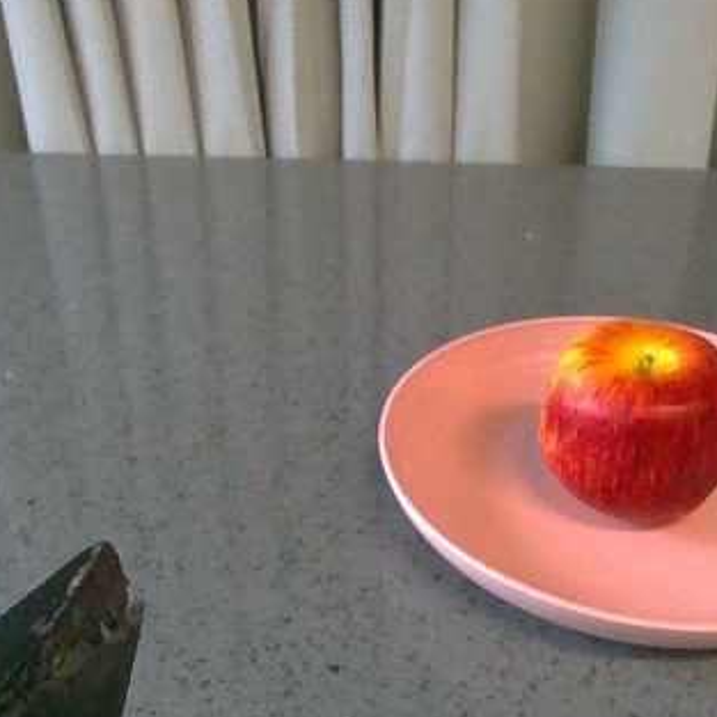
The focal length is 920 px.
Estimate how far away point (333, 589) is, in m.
0.307
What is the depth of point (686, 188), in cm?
68.8
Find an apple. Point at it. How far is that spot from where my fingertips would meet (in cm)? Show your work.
Where the fingertips would meet: at (491, 556), depth ≈ 10.2 cm
Apple: at (644, 397), depth ≈ 30.2 cm
Ahead = object depth - fingertip depth = 30.2 - 10.2 = 20.0 cm
Right of the fingertips ≈ 6.8 cm
Down from the fingertips ≈ -1.0 cm
Straight-line distance = √(ahead² + right² + down²) = √(20.0² + 6.8² + (-1.0)²) = 21.1 cm
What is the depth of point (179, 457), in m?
0.374
